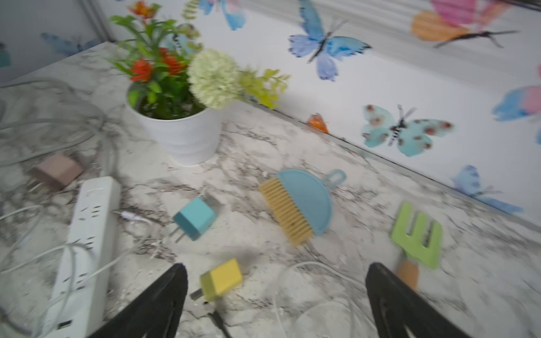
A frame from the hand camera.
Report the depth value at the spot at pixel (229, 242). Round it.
28 cm

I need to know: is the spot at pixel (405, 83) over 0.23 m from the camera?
yes

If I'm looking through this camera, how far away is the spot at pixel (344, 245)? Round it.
29 cm

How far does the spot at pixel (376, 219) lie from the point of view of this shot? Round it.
32 cm

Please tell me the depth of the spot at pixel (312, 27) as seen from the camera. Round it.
32 cm

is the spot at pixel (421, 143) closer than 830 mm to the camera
yes

